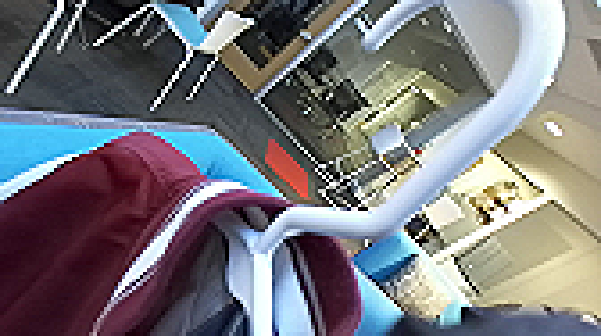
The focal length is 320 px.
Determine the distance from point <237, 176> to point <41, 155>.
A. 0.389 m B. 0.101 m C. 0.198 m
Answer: A. 0.389 m
